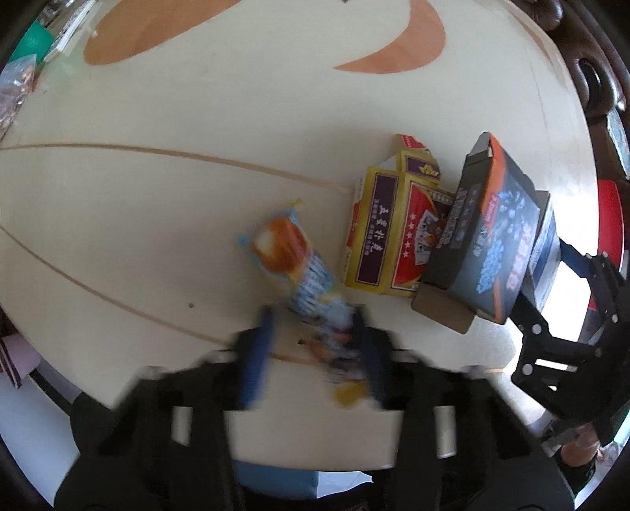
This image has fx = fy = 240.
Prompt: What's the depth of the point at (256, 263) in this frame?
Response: Looking through the camera, the point at (256, 263) is about 0.121 m away.

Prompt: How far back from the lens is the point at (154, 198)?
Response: The point at (154, 198) has a depth from the camera of 0.112 m.

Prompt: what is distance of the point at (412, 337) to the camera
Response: Relative to the camera, the point at (412, 337) sits at a depth of 0.134 m.

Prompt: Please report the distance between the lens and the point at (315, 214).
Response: In camera coordinates, the point at (315, 214) has a depth of 0.122 m.

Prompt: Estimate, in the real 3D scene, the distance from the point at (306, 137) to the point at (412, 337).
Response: The estimated distance from the point at (412, 337) to the point at (306, 137) is 0.131 m.

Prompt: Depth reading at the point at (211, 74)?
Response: The camera depth at the point at (211, 74) is 0.108 m.

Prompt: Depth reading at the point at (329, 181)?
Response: The range from the camera to the point at (329, 181) is 0.122 m.

